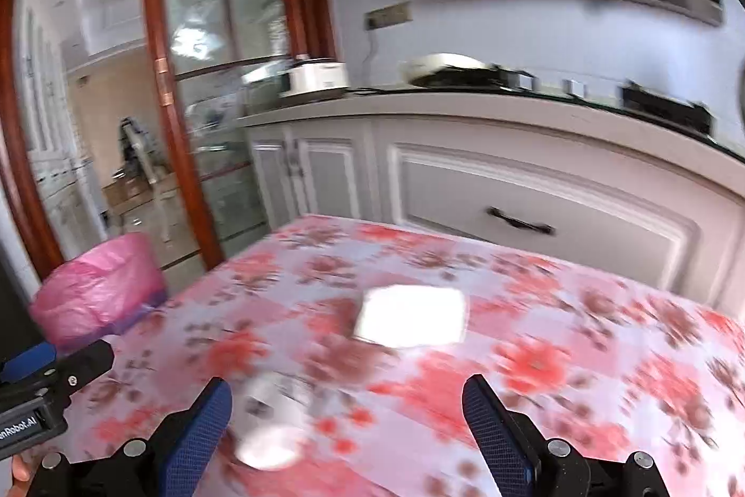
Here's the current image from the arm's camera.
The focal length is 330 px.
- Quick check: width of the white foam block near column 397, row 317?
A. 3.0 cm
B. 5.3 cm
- B
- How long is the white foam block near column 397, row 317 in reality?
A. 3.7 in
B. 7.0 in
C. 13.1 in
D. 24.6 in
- A
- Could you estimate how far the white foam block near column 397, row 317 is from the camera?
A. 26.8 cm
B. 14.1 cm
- A
